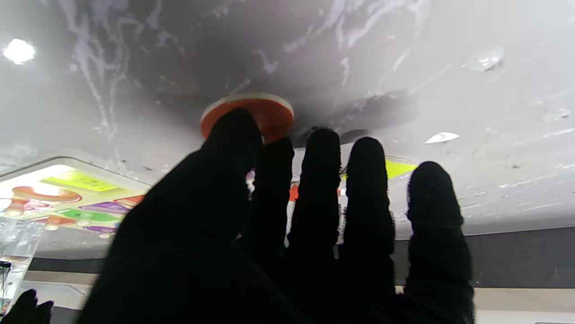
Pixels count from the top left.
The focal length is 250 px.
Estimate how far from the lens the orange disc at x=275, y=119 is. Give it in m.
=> 0.117 m
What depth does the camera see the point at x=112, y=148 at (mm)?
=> 142 mm
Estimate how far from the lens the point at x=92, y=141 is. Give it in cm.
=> 13.5 cm
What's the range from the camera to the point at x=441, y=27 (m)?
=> 0.079 m
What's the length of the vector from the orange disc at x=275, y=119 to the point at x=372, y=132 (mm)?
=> 53 mm
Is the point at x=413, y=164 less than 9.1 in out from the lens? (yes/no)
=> yes
